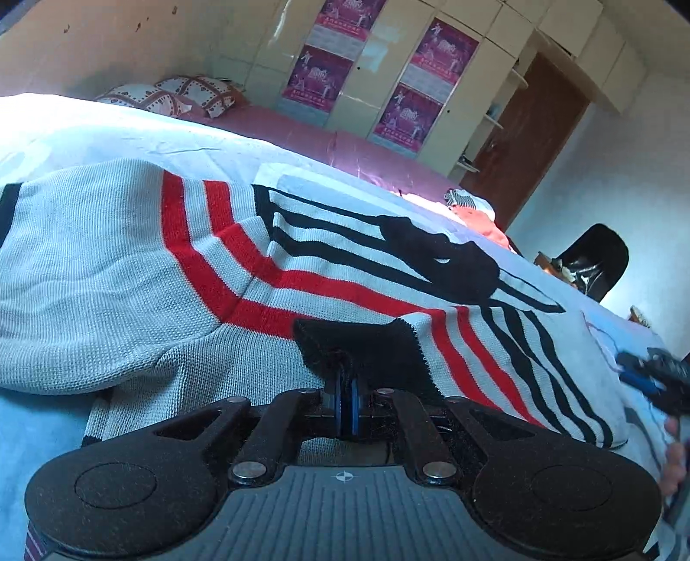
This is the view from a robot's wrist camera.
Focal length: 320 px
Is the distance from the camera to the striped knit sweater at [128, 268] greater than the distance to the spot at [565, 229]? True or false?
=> false
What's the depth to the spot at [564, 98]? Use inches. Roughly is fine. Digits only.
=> 93
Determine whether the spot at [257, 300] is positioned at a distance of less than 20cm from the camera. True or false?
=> true
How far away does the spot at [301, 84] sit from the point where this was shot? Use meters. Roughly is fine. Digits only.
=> 2.06
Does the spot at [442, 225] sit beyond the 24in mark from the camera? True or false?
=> false
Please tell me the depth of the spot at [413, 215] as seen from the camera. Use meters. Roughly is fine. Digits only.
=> 0.36
